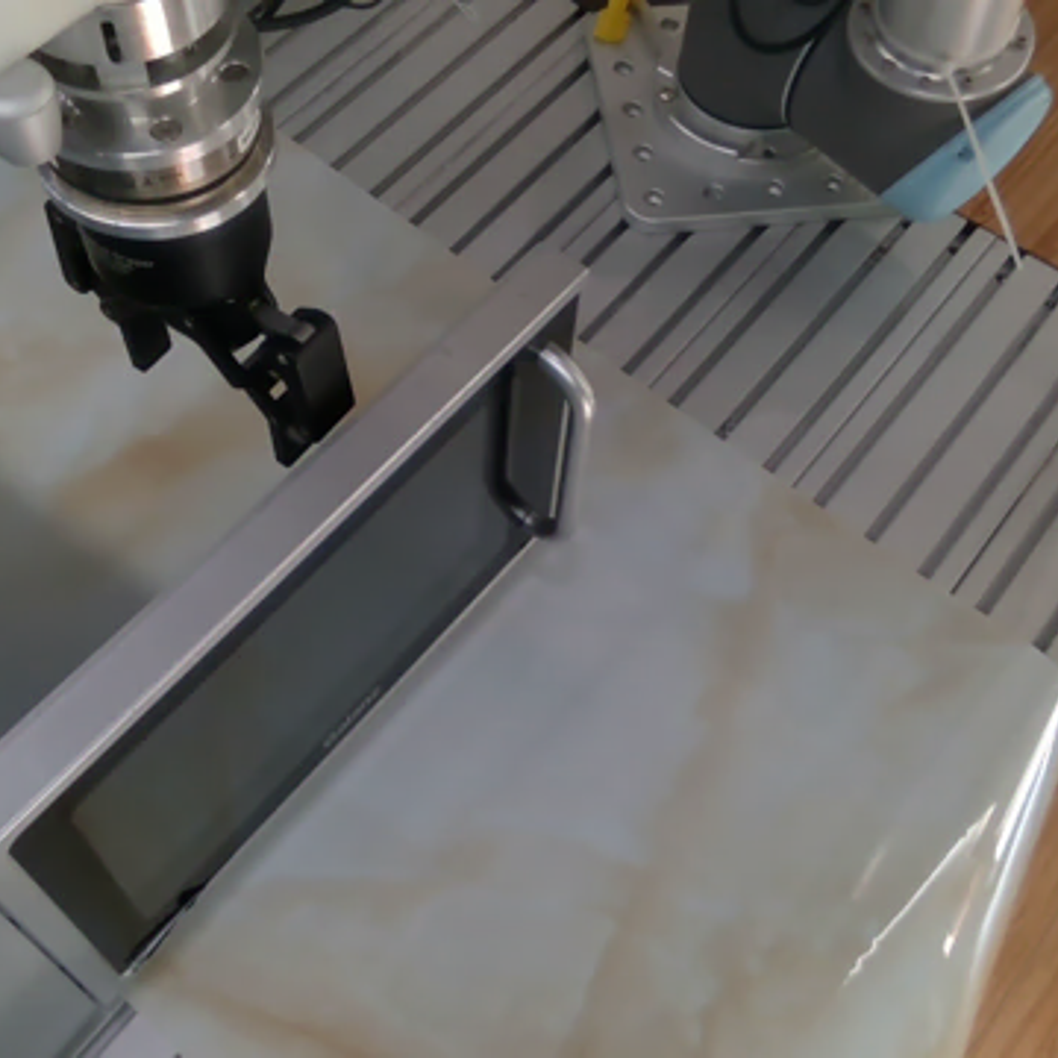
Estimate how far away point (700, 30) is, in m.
0.958
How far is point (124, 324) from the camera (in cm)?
63.0
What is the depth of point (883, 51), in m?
0.835
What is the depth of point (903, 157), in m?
0.874
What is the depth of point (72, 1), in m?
0.411
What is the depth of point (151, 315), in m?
0.642
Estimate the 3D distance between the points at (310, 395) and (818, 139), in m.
0.518
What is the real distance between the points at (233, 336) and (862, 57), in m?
0.492
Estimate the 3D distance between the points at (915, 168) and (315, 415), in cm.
49.4
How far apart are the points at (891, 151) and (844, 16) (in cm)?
9.6
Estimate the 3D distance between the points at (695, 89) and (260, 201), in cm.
56.6
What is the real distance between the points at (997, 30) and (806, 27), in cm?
14.3
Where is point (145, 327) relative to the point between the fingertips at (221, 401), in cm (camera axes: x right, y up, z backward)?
-3.5, 3.4, 0.8
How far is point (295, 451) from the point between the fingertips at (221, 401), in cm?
5.6
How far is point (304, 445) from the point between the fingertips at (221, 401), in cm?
5.9
